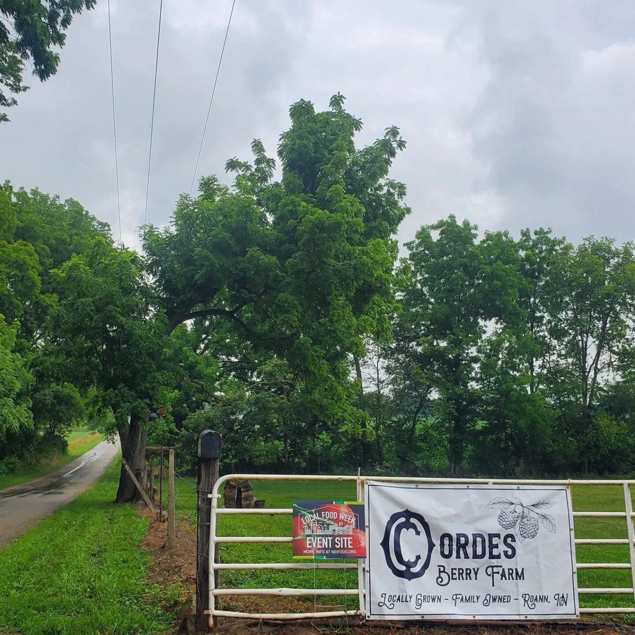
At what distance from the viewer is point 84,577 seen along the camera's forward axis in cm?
731

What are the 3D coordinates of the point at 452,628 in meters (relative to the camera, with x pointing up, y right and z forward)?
(-2.91, 1.26, 5.41)

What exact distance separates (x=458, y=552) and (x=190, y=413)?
107ft

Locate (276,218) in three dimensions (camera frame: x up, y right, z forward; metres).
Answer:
(3.29, -1.36, 19.20)

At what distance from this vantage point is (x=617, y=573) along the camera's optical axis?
29.6 feet

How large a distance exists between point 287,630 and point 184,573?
2.76 meters

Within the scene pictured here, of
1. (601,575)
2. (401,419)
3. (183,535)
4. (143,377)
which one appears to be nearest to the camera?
(601,575)

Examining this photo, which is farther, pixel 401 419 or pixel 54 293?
pixel 401 419

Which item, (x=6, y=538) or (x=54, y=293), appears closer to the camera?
(x=6, y=538)

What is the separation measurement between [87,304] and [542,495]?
45.5 feet

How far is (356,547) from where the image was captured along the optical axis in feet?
17.9

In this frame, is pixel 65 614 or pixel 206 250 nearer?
pixel 65 614

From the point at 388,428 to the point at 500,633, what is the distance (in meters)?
34.5

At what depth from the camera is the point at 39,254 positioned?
3027 centimetres

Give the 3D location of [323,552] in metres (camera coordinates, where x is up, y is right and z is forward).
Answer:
(-2.21, 0.05, 5.45)

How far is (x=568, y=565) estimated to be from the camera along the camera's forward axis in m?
5.68

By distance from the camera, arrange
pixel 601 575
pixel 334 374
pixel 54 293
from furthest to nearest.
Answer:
pixel 54 293
pixel 334 374
pixel 601 575

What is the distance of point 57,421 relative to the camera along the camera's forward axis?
109 ft

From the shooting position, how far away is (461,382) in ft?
124

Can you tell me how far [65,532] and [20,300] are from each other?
17677 millimetres

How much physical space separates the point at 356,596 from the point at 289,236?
1376 centimetres

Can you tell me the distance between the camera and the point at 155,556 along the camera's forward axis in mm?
8852

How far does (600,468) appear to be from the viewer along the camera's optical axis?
1565 inches
